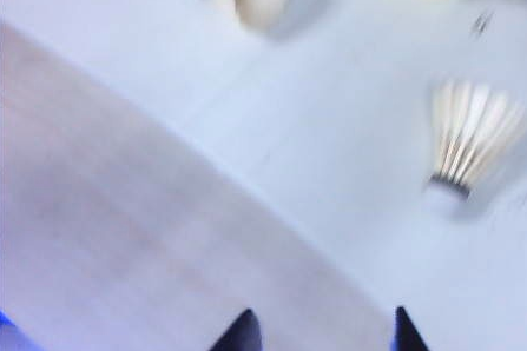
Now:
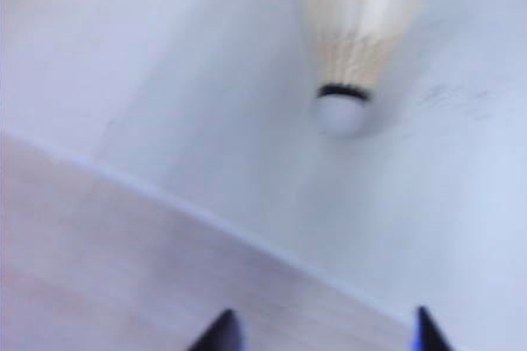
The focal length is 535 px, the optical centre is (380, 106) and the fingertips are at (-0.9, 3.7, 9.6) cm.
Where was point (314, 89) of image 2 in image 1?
[428, 172]
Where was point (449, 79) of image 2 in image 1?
out of view
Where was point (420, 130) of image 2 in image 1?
[502, 228]
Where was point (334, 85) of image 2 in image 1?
[444, 175]
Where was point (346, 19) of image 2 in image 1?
[467, 126]
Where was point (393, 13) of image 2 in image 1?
[504, 131]
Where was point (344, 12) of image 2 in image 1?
[467, 121]
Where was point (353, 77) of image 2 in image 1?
[460, 172]
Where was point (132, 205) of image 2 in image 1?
[261, 221]
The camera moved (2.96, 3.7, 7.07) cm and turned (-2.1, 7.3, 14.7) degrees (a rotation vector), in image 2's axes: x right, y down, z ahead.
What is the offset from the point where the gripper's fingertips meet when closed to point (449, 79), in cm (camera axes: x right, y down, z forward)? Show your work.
Same point in image 1: out of view, so can't triangulate
Depth ≈ 30.6 cm
Right of the camera = (x − centre x) × depth / focal length = (449 − 380) × 30.6 / 535 = 3.9 cm
Down from the camera = (y − centre y) × depth / focal length = (79 − 106) × 30.6 / 535 = -1.5 cm
Offset = (right, down, depth) − fingertips = (3.9, -1.5, 30.6) − (-0.9, 3.7, 9.6) = (4.8, -5.2, 21.0) cm
Would closing now pinch that exact spot? no
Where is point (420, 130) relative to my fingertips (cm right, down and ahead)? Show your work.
Same point in image 1: (502, 228)
Lens distortion: small
With the camera's turn undone = (502, 228) rotated by (2.1, -7.3, -14.7) degrees = (456, 180)
Shift in y = 180 − 130 = 50 px
Pixels from centre = 180 − 106 = 74 px
Depth = (focal length × move down − pixels from centre × move ahead) / shift = (535 × 3.7 − 74 × 7.07) / 50 = (1979.5 − 523.18) / 50 = 1456.32 / 50 = 29.1 cm
Right of the camera = (x − centre x) × depth / focal length = (420 − 380) × 29.1 / 535 = 2.2 cm
Down from the camera = (y − centre y) × depth / focal length = (130 − 106) × 29.1 / 535 = 1.3 cm
Offset = (right, down, depth) − fingertips = (2.2, 1.3, 29.1) − (-0.9, 3.7, 9.6) = (3.1, -2.4, 19.5) cm
Would closing now pinch that exact spot? no
